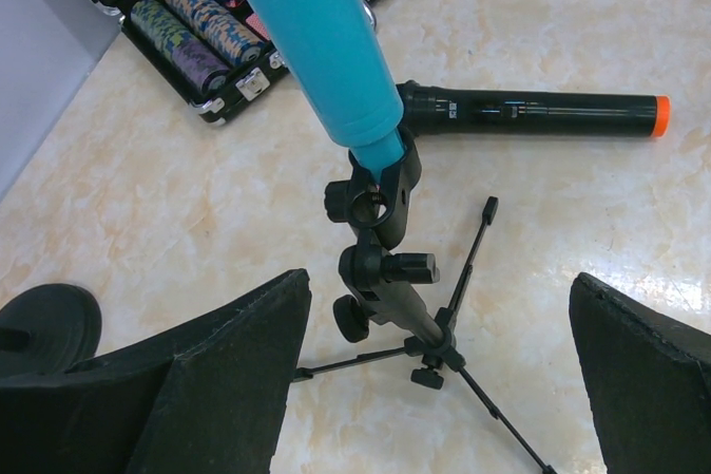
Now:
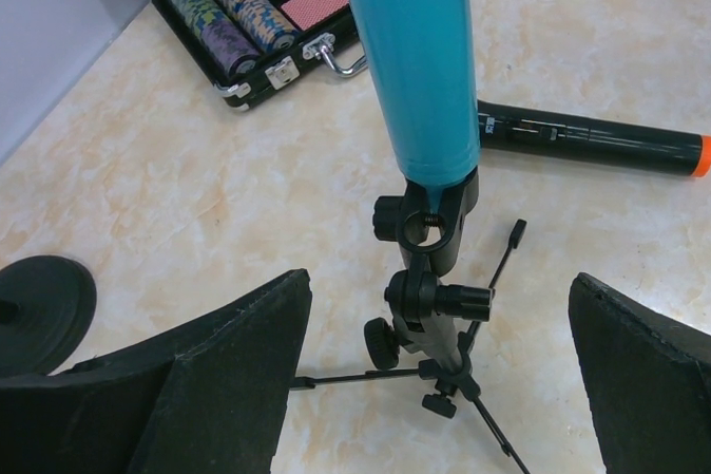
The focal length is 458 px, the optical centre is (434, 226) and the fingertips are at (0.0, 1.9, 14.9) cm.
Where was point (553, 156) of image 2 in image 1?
[519, 134]
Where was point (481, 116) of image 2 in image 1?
[443, 101]
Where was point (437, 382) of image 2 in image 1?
[423, 357]
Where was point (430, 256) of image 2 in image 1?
[377, 230]
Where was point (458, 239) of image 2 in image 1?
[403, 212]
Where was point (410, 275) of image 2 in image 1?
[358, 249]
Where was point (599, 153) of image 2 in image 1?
[562, 125]
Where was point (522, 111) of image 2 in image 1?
[485, 93]
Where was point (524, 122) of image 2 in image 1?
[486, 104]
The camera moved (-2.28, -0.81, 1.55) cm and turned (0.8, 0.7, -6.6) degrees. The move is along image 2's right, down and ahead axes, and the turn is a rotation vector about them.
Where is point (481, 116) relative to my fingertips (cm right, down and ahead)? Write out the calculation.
Match in image 1: (443, 101)
Lens distortion: small
Corrected for the turn = (443, 101) rotated by (-0.8, -0.7, 6.6) degrees = (451, 109)
Parallax in x = 451 − 481 = -30 px
Pixels from centre = 451 − 434 = 17 px
Depth = (focal length × move right − pixels from centre × move ahead) ÷ parallax = (458 × (-2.28) − 17 × 1.55) ÷ (-30) = (-1044.24 − 26.35) ÷ (-30) = -1070.59 ÷ (-30) = 35.7 cm
Right of the camera = (x − centre x) × depth ÷ focal length = (481 − 434) × 35.7 ÷ 458 = 3.7 cm
Down from the camera = (y − centre y) × depth ÷ focal length = (116 − 226) × 35.7 ÷ 458 = -8.6 cm
Offset = (right, down, depth) − fingertips = (3.7, -8.6, 35.7) − (0.0, 1.9, 14.9) = (3.7, -10.5, 20.8) cm
Would the fingertips close on that exact spot? no
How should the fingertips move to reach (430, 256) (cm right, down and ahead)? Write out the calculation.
Match in image 1: (377, 230)
Lens distortion: small
Corrected for the turn = (377, 230) rotated by (-0.8, -0.7, 6.6) degrees = (371, 229)
Parallax in x = 371 − 430 = -59 px
Pixels from centre = 371 − 434 = -63 px
Depth = (focal length × move right − pixels from centre × move ahead) ÷ parallax = (458 × (-2.28) − (-63) × 1.55) ÷ (-59) = (-1044.24 − (-97.65)) ÷ (-59) = -946.59 ÷ (-59) = 16.0 cm
Right of the camera = (x − centre x) × depth ÷ focal length = (430 − 434) × 16.0 ÷ 458 = -0.1 cm
Down from the camera = (y − centre y) × depth ÷ focal length = (256 − 226) × 16.0 ÷ 458 = 1.0 cm
Offset = (right, down, depth) − fingertips = (-0.1, 1.0, 16.0) − (0.0, 1.9, 14.9) = (-0.1, -0.9, 1.1) cm
Would the fingertips close on that exact spot? maybe
